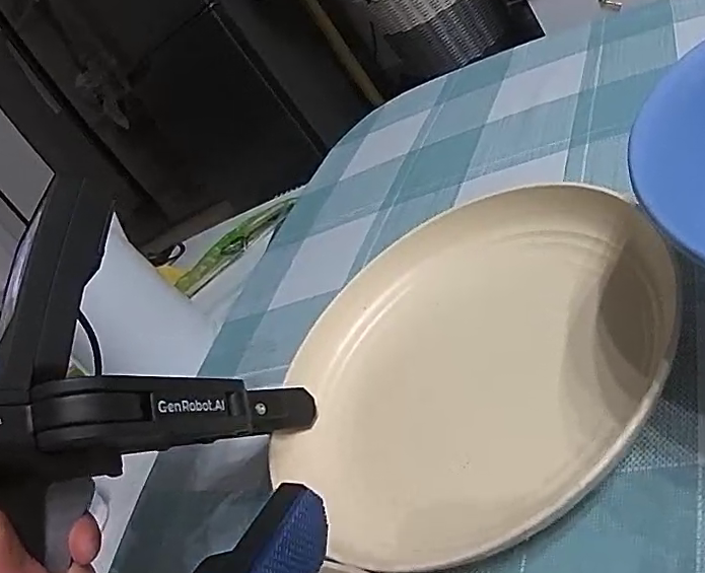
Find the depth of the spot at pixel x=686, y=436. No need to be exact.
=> roughly 18 cm
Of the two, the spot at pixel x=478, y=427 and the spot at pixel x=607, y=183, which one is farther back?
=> the spot at pixel x=607, y=183
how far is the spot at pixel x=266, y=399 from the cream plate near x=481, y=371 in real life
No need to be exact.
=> roughly 10 cm
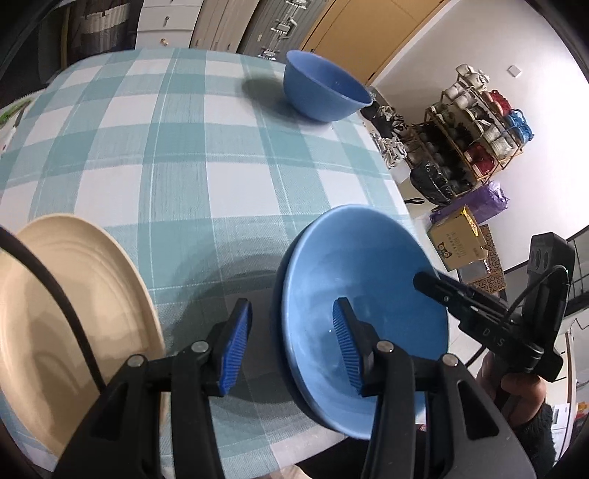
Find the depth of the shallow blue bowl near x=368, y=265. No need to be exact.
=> roughly 20 cm
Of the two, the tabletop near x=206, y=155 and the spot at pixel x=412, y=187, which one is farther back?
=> the spot at pixel x=412, y=187
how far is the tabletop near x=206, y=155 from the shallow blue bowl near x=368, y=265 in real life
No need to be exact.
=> roughly 21 cm
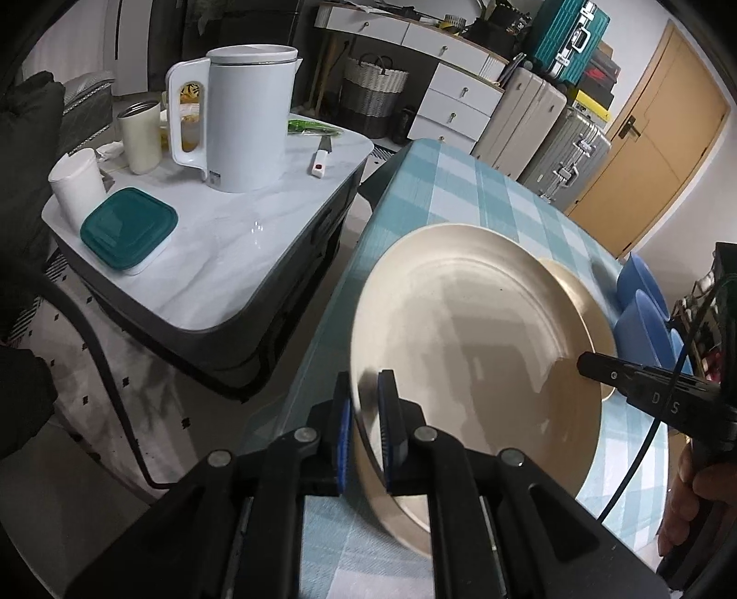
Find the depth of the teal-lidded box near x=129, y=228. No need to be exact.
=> roughly 26 cm
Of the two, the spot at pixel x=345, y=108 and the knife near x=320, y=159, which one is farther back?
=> the spot at pixel x=345, y=108
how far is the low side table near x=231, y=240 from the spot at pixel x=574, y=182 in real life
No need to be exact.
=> roughly 164 cm
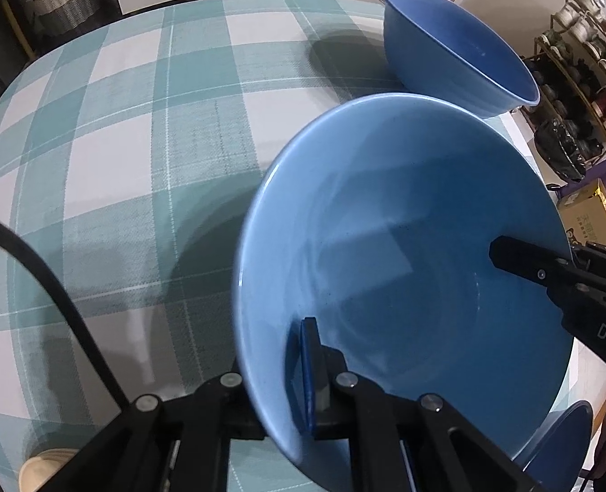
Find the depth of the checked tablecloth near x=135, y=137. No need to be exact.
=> roughly 17 cm
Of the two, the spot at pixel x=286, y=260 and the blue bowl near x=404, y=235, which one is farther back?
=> the blue bowl near x=404, y=235
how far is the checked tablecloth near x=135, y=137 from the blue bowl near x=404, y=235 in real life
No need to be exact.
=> roughly 20 cm
